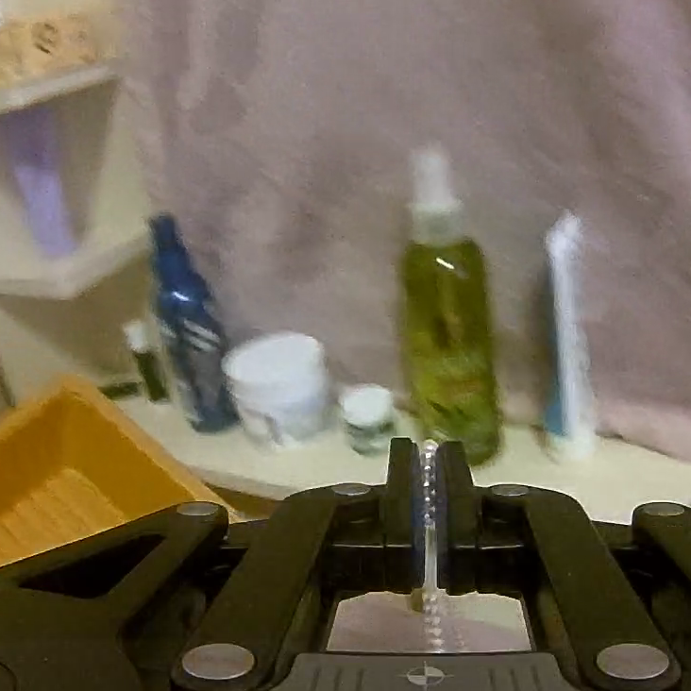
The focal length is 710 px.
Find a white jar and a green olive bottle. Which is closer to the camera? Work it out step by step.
White jar: at (276, 375), depth ≈ 40.8 cm
Green olive bottle: at (444, 277), depth ≈ 35.0 cm
Comparison: 35.0 < 40.8
Answer: green olive bottle
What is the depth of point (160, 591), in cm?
6.5
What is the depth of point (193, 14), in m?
0.386
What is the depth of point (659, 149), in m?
0.312
